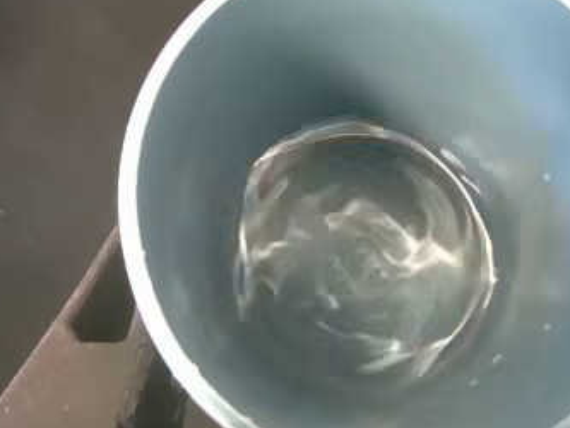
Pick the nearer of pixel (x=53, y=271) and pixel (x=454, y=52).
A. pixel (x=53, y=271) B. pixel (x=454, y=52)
B
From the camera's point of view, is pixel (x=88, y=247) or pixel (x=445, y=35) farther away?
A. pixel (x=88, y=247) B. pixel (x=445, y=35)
A
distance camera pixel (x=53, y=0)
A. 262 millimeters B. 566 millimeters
A
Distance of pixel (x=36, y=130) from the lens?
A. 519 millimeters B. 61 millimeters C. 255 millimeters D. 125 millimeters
C
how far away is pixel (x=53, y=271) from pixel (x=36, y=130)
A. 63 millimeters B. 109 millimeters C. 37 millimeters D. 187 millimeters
A
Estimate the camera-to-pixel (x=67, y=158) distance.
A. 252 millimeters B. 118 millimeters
A
